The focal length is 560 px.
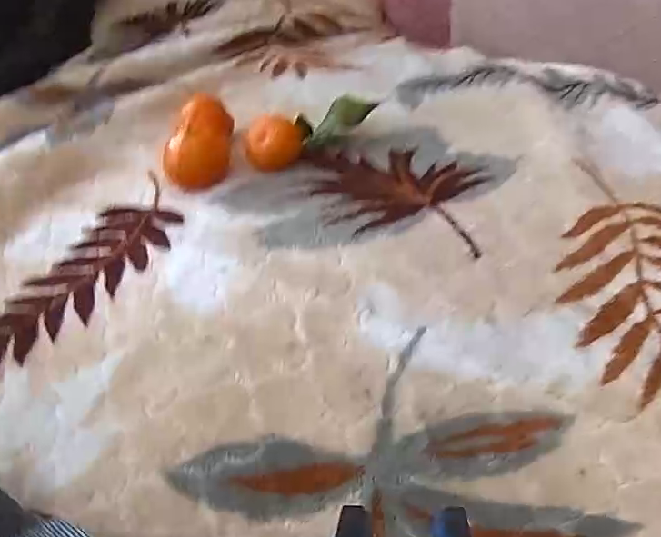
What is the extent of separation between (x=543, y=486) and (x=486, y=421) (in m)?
0.034

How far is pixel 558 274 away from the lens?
0.837 feet

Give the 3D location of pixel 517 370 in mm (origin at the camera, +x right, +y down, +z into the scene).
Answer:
(77, 41, 217)

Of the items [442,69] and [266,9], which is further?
[266,9]

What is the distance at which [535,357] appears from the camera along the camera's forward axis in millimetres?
221

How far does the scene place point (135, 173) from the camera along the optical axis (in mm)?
336

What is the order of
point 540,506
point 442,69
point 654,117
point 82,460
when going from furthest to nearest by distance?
point 442,69
point 654,117
point 82,460
point 540,506

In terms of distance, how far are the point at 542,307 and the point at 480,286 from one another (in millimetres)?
30

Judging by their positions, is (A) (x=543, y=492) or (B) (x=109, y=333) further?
(B) (x=109, y=333)

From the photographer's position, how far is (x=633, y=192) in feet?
0.964

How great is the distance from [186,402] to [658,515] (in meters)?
0.189

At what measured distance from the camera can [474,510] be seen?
0.176 m

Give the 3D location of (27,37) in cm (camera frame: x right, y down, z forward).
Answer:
(-31.0, -24.9, 47.9)

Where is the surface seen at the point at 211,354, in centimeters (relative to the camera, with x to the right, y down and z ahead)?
(-5.1, 3.5, 23.2)

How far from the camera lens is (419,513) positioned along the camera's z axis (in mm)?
177

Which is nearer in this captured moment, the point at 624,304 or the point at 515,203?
the point at 624,304

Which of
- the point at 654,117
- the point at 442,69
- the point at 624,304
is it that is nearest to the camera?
the point at 624,304

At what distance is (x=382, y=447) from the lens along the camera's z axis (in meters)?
0.197

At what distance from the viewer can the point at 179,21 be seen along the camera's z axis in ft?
1.634

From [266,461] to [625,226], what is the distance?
219 mm

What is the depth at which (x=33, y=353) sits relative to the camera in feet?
0.793

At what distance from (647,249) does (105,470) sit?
0.905 feet
